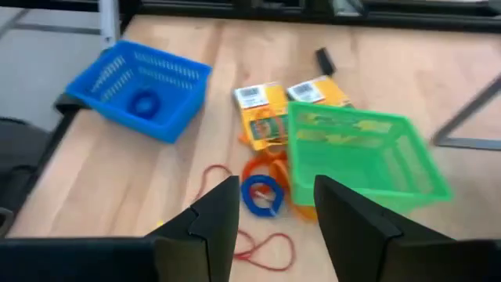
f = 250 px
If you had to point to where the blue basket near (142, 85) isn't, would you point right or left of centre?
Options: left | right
right

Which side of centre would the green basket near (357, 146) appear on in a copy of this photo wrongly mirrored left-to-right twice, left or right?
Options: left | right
right

